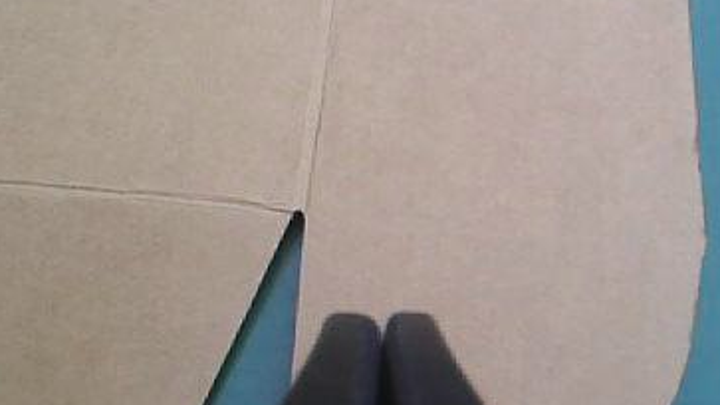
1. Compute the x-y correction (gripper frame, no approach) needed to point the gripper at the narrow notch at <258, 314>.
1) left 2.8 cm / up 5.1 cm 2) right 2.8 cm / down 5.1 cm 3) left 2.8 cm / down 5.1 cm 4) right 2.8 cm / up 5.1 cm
3
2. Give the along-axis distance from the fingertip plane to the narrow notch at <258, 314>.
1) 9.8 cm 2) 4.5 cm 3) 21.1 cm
1
